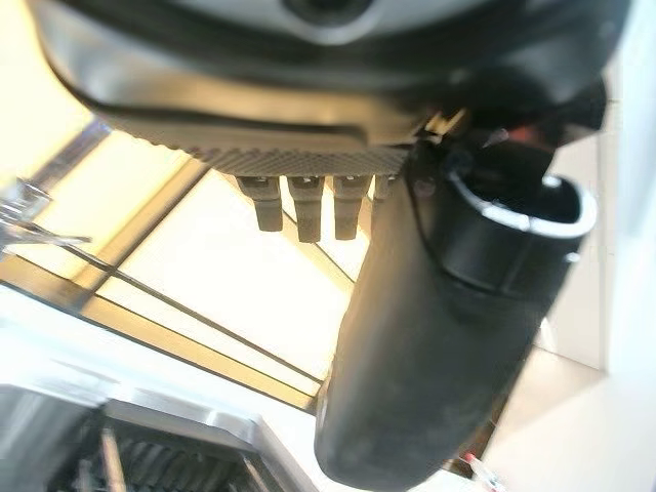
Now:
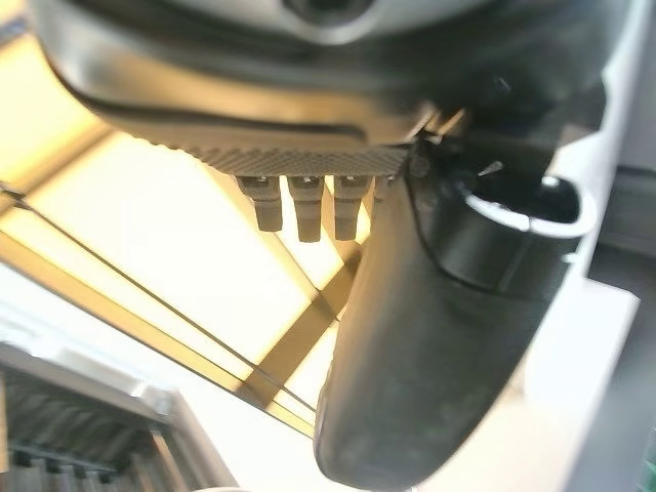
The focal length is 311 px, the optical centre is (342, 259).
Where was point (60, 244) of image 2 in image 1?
[139, 299]
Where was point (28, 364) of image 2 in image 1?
[131, 414]
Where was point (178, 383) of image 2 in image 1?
[260, 411]
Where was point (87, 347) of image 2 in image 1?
[177, 391]
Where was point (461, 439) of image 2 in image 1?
on the gripper
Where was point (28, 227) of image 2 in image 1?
[110, 289]
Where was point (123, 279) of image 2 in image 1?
[194, 320]
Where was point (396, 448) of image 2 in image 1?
on the gripper
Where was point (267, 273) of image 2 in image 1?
[317, 292]
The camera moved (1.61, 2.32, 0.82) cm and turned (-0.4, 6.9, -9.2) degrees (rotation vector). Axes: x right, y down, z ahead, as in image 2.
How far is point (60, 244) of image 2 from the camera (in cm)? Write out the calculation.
In image 1: (139, 299)
Lens distortion: small
With the camera's turn undone = (139, 299) rotated by (0.4, -6.9, 9.2) degrees = (77, 261)
Disparity in x = 77 - 60 = 17 px
Pixels from centre = 77 - 342 = -265 px
Depth = (focal length * move right - pixels from centre * move ahead) / disparity = (311 * 1.61 - (-265) * 0.82) / 17 = (500.71 - (-217.3)) / 17 = 718.01 / 17 = 42.2 cm
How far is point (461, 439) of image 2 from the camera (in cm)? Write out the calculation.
In image 1: it moves with the camera, so can't triangulate
Depth by eye ≈ 6.8 cm
